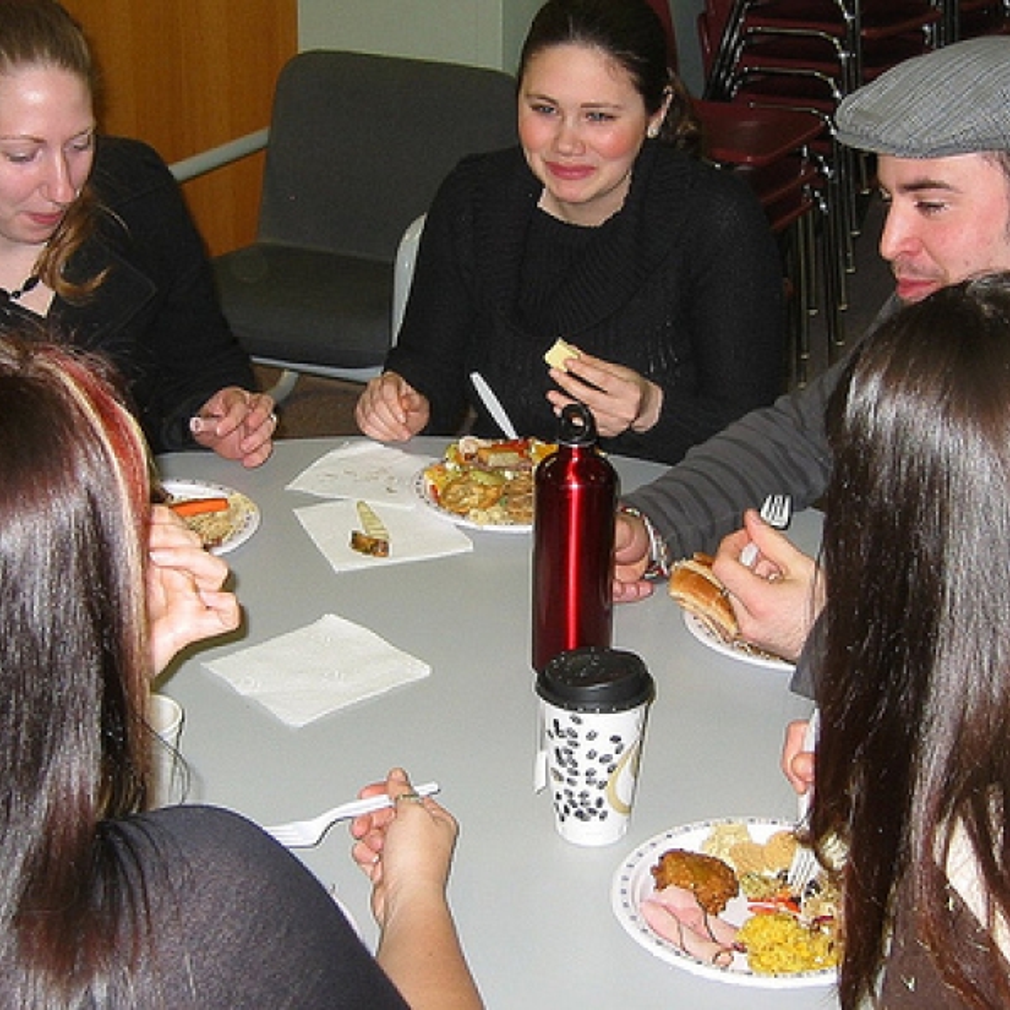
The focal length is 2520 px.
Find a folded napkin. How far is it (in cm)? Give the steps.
Position in the image: (317, 669)
Edge pixels: (212, 672), (426, 664)
Size in pixels = √((426 - 212)² + (672 - 664)²) = 214 px
True size ≈ 19.1 cm
Depth = focal length · true size / size in pixels = 2520 · 19.1 / 214 = 224.9 cm
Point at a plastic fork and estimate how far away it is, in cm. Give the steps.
Position in the image: (803, 852)
Edge pixels: (800, 893), (815, 709)
Size in pixels = √((815 - 800)² + (893 - 709)²) = 185 px
True size ≈ 14.2 cm
Depth = focal length · true size / size in pixels = 2520 · 14.2 / 185 = 193.4 cm
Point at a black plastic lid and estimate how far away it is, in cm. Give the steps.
Position in the image: (596, 680)
Edge pixels: (537, 679), (653, 680)
Size in pixels = √((653 - 537)² + (680 - 679)²) = 116 px
True size ≈ 9.1 cm
Depth = focal length · true size / size in pixels = 2520 · 9.1 / 116 = 197.7 cm
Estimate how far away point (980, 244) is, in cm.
245.3
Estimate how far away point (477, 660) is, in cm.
228.0
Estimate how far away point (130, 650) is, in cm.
163.7
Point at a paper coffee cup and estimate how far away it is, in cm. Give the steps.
Position in the image: (593, 739)
Edge pixels: (588, 844), (596, 648)
Size in pixels = √((596 - 588)² + (844 - 648)²) = 196 px
True size ≈ 15.4 cm
Depth = focal length · true size / size in pixels = 2520 · 15.4 / 196 = 198.0 cm
